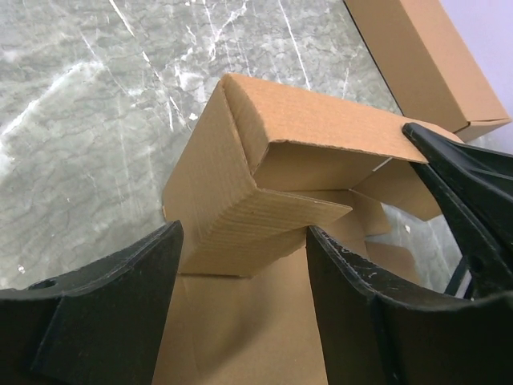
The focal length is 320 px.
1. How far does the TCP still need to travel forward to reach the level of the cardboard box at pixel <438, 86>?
10.6 inches
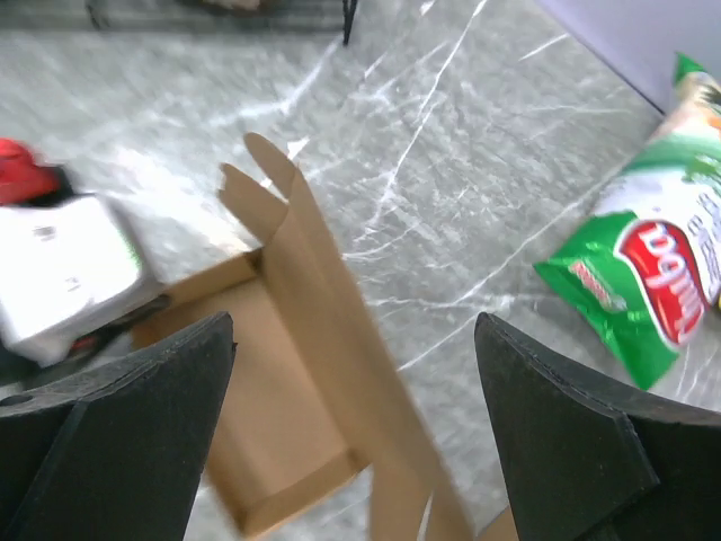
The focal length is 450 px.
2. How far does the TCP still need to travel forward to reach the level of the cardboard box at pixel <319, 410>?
2.4 inches
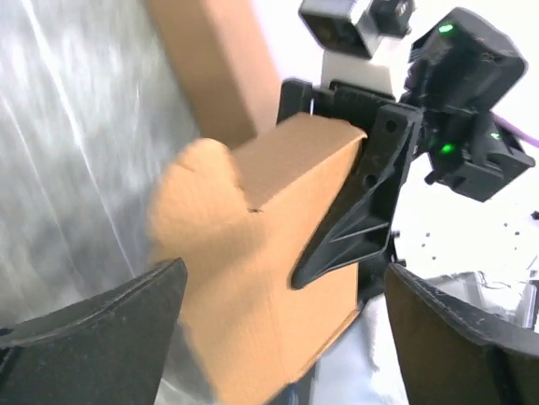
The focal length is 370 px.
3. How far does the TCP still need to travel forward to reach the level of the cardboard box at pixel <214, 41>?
11.9 inches
